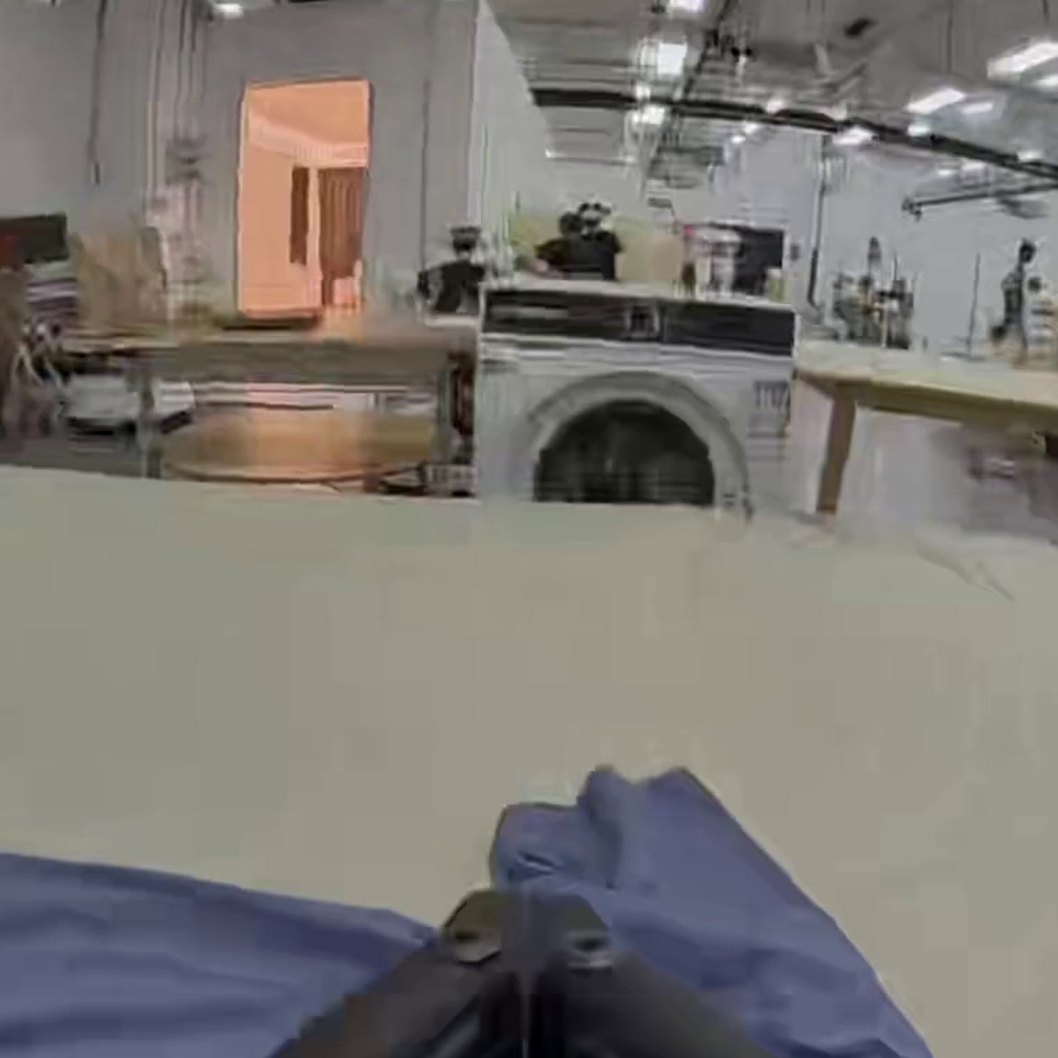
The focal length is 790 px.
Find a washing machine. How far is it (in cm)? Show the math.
Location: (611, 395)
Edges: (478, 385), (789, 403)
Size in the image = sqrt((789 - 478)^2 + (403 - 385)^2) = 312 px
Real size: about 57.1 cm
Depth = focal length * real size / size in the image = 790 * 57.1 / 312 = 144.6 cm
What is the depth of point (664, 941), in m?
0.340
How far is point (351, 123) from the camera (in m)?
5.805
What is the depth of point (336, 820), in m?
0.440
